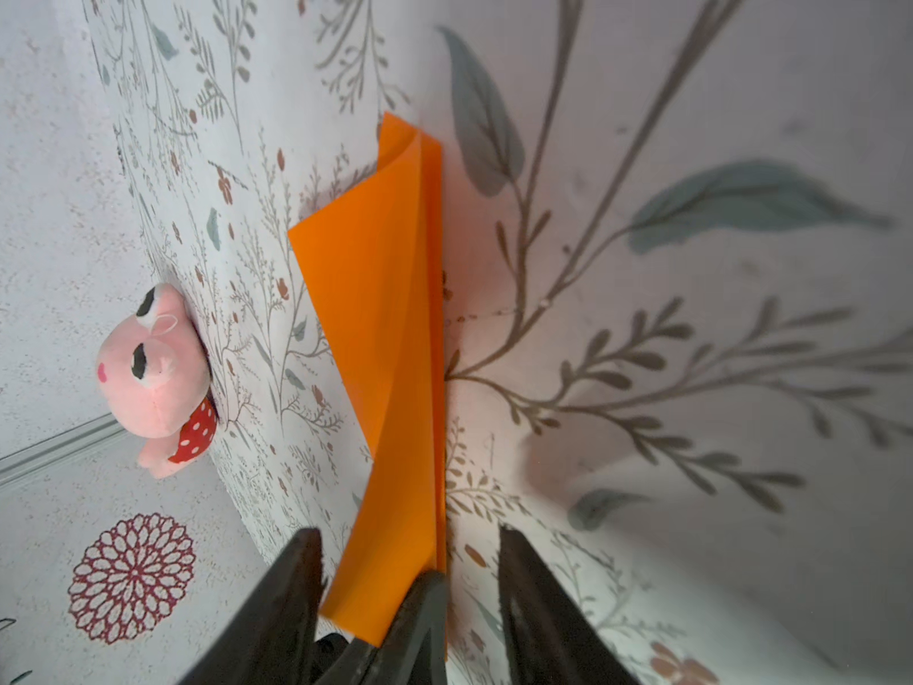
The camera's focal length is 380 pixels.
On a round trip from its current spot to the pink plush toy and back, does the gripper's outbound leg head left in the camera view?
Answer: yes
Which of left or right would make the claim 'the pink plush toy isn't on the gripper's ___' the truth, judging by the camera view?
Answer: right
